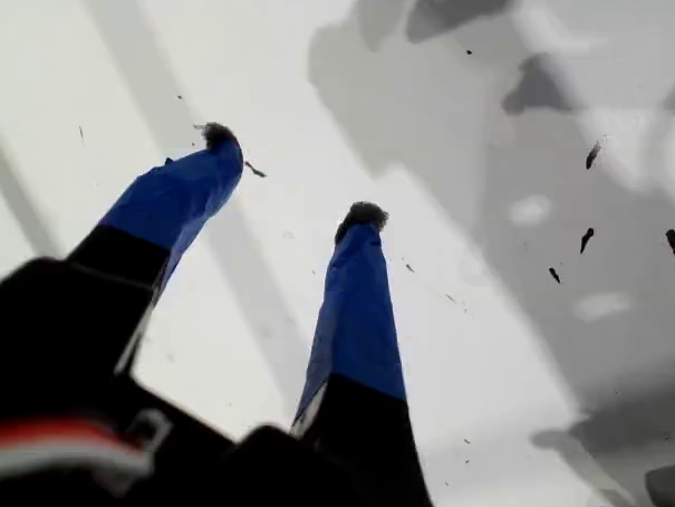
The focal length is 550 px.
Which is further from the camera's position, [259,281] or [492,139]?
[259,281]

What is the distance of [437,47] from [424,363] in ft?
0.400

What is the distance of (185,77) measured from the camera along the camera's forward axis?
206 millimetres

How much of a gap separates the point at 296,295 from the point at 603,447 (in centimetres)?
13.1

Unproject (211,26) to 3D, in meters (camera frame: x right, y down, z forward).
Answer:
(-0.043, -0.078, 0.188)

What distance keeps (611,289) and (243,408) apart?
0.206m

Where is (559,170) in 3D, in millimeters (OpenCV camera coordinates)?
(63, -24, 158)

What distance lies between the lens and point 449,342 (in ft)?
0.688

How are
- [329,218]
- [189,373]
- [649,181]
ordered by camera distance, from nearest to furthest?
[649,181] → [329,218] → [189,373]

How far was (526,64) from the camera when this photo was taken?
0.484 ft

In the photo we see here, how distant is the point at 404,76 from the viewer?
0.165 metres

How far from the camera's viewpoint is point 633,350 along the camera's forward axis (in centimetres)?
17.5

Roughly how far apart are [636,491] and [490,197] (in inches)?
5.01

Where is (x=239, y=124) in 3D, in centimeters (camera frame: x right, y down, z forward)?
(-3.7, -4.8, 20.5)

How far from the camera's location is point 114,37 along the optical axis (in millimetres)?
212

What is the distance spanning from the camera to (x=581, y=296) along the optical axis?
17.5 cm

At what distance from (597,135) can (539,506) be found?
163 mm

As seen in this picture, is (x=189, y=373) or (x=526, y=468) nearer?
(x=526, y=468)

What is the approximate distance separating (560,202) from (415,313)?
0.071m

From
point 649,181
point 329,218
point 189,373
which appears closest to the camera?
point 649,181

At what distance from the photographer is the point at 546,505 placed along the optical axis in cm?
23.0

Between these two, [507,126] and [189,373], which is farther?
[189,373]

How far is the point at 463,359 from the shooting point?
21.1cm
